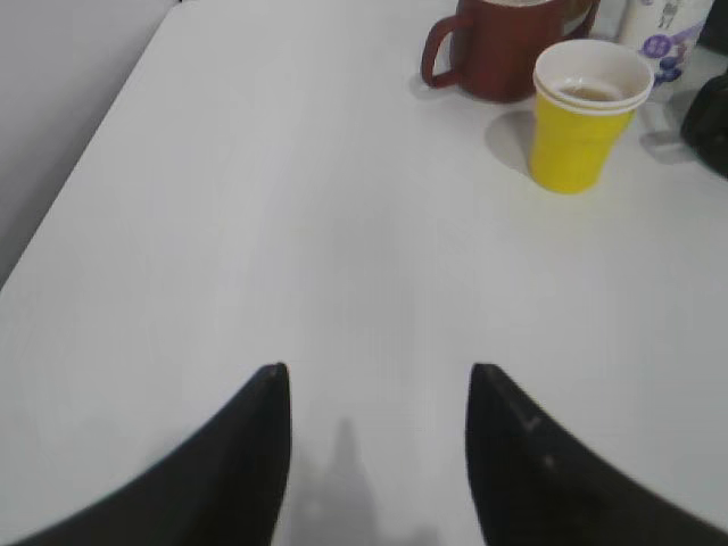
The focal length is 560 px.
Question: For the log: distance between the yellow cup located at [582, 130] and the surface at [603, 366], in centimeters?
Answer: 14.5 centimeters

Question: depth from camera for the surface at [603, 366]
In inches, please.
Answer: 12.1 inches

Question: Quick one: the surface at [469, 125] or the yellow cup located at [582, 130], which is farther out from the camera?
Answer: The surface at [469, 125]

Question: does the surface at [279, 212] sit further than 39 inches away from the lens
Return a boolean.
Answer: False

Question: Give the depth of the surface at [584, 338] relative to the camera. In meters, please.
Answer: 0.320 meters

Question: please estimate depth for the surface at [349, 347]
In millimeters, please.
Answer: 324 millimeters

